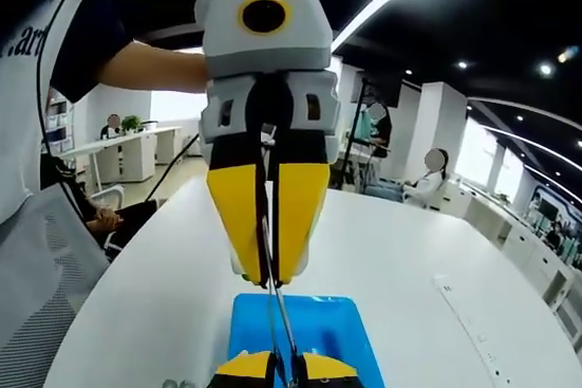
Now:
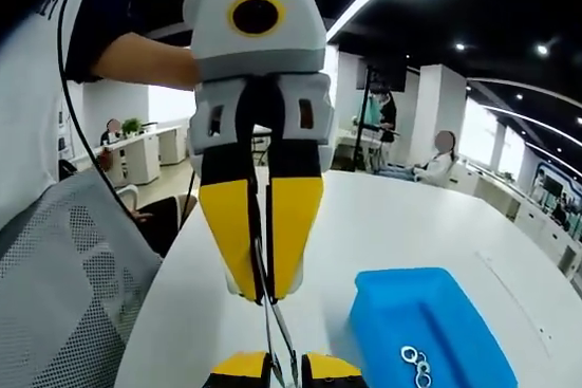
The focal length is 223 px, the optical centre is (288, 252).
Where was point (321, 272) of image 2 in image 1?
[234, 290]
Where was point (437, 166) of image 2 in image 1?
[427, 184]
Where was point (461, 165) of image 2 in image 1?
[454, 184]
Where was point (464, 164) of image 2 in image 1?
[457, 183]
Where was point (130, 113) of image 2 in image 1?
[132, 109]
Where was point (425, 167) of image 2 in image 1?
[414, 185]
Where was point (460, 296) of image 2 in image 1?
[360, 334]
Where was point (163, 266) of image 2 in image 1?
[110, 271]
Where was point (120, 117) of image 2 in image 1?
[121, 113]
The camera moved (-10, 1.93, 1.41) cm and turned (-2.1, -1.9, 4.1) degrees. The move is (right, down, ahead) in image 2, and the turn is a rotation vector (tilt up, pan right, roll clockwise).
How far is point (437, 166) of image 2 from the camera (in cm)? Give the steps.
In image 1: (427, 184)
Lens distortion: too large to triangulate
Estimated depth ~ 159.3 cm
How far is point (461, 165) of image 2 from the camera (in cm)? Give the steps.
In image 1: (454, 184)
Lens distortion: too large to triangulate
Estimated depth ~ 230.8 cm
